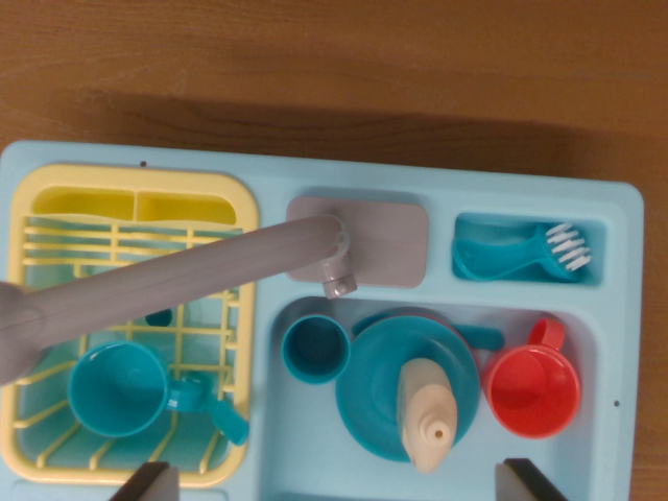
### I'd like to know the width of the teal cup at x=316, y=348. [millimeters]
Something like 57 mm.

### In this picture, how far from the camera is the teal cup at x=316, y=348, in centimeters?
Somewhere near 58.7 cm.

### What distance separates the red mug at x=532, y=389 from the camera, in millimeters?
I'd estimate 600 mm.

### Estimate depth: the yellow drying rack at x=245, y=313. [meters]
Roughly 0.525 m from the viewpoint.

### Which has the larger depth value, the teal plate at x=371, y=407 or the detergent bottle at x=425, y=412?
It's the teal plate.

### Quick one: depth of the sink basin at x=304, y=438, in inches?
The sink basin at x=304, y=438 sits about 23.6 in away.

